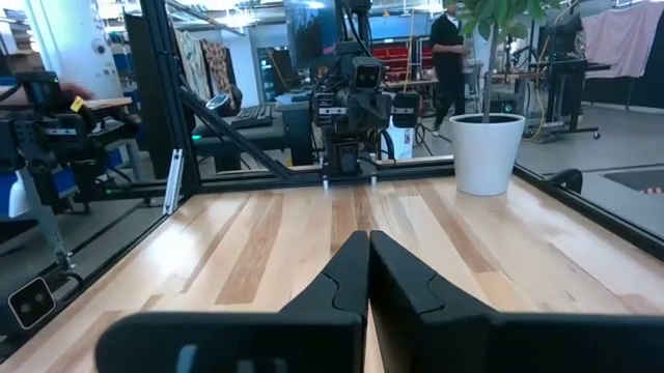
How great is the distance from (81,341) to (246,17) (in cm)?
531.6

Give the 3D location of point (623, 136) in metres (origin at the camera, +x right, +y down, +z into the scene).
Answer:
(3.686, -0.687, 4.283)

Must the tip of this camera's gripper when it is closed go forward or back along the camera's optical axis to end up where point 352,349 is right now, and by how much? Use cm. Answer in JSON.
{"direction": "back", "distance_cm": 7.5}

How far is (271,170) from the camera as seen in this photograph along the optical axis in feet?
2.522

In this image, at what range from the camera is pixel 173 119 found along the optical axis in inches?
28.11

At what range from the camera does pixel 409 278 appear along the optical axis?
0.072 meters

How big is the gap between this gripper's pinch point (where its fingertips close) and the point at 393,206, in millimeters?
525

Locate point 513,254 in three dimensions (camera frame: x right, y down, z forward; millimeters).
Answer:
(235, 87, 445)

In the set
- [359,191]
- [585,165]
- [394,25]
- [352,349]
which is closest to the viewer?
[352,349]

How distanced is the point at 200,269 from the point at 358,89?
1.254ft

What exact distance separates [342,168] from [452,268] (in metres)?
0.391

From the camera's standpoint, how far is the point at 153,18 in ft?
2.123

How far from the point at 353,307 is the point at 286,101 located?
122.6 cm

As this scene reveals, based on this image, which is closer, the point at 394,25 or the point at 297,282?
the point at 297,282

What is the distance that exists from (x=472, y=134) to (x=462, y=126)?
0.023 m

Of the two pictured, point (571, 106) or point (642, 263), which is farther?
point (571, 106)

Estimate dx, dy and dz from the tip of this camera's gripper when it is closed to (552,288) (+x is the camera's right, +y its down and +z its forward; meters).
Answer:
(0.232, 0.093, 0.265)

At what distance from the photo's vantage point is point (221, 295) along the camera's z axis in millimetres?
407

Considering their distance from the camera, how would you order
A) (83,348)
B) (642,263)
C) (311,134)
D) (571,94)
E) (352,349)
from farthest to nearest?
(571,94), (311,134), (642,263), (83,348), (352,349)

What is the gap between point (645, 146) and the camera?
3.795 metres

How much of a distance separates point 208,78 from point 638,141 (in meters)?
5.946

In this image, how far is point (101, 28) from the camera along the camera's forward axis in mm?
3528

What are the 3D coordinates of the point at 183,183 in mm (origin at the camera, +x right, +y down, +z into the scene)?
(-350, -12, 761)

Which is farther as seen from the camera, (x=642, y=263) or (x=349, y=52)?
(x=349, y=52)

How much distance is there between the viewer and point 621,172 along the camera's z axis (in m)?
3.115

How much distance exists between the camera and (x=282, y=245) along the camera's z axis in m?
0.518

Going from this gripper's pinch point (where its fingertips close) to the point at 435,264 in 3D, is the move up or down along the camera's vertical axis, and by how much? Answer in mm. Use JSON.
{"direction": "down", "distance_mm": 79}
